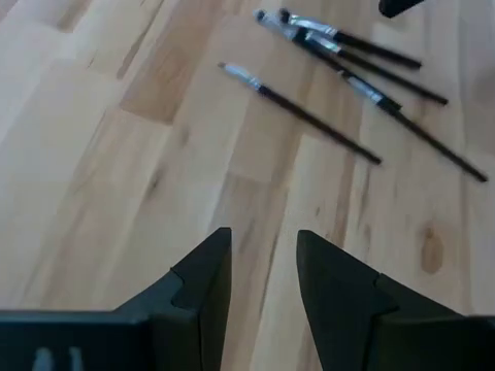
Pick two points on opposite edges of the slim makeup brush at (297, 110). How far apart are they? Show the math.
Real span ≈ 14.0 cm
Endpoints: (222, 62), (379, 164)
Span in the image = √((379 - 222)² + (164 - 62)²) = 187 px
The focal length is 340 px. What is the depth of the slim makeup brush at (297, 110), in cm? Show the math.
Depth = focal length × real span / span in the image = 340 × 14.0 / 187 = 25.5 cm
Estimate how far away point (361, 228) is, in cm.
22.6
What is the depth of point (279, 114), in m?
0.25
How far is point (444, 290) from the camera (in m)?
0.22
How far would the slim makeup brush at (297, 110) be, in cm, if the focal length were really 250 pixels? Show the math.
Depth = focal length × real span / span in the image = 250 × 14.0 / 187 = 18.7 cm
